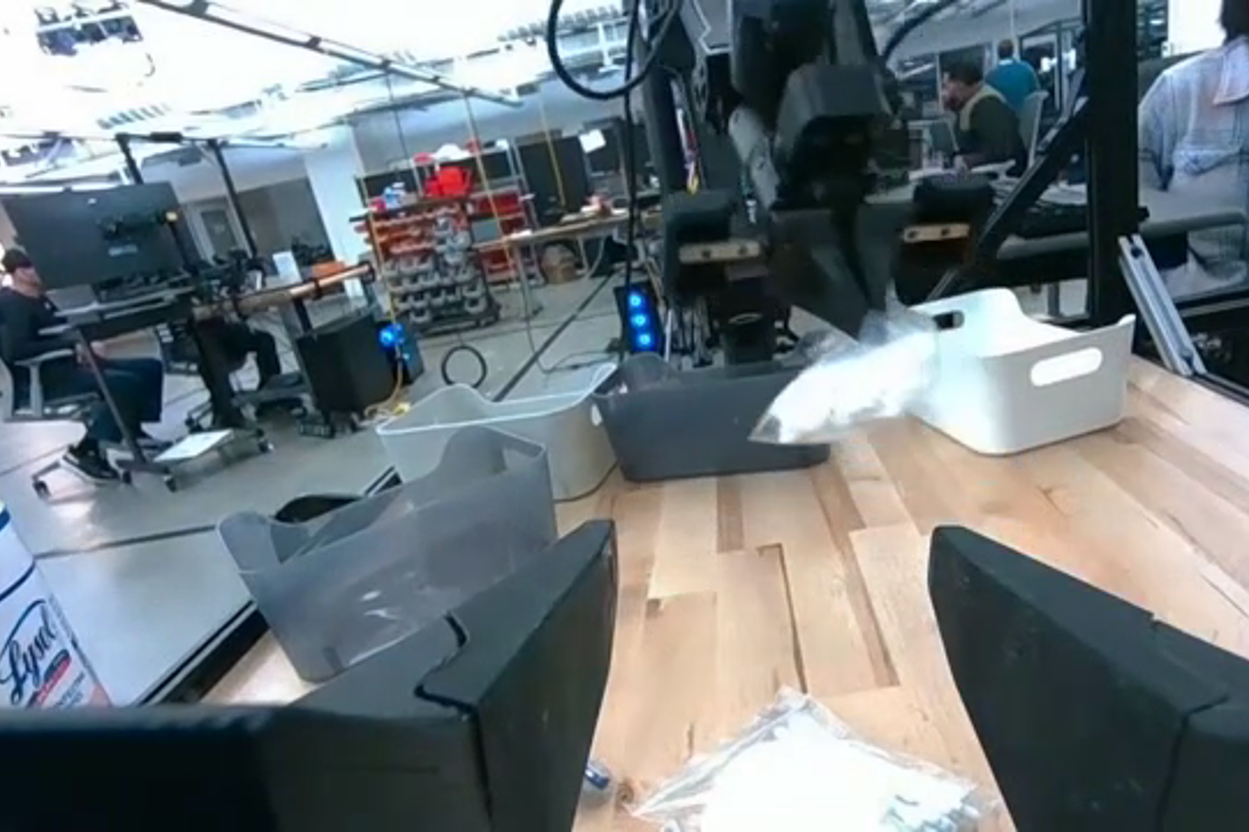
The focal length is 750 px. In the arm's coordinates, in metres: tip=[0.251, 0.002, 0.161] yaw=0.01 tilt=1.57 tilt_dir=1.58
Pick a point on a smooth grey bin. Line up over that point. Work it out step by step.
Smooth grey bin: at (364, 574)
Going straight down, the gripper lands: below the image
Gap right in the image ≈ -0.222 m
Gap up in the image ≈ 0.252 m
Image right, in the arm's axes = (cos(yaw), sin(yaw)) = (cos(0.01), sin(0.01)) = (1.000, 0.010)
Image up, in the arm's axes = (-sin(yaw), cos(yaw)) = (-0.010, 1.000)
Move = gap right · image right + gap up · image up = -0.222 · (1.000, 0.010) + 0.252 · (-0.010, 1.000) = (-0.225, 0.250) m
New position = tip + move = (0.251, 0.002) + (-0.225, 0.250) = (0.026, 0.252) m
Distance to move = √((-0.225)² + 0.250²) = 0.336 m
Lined up before the move (within 0.02 m)? 0.336 ≥ 0.02, so no
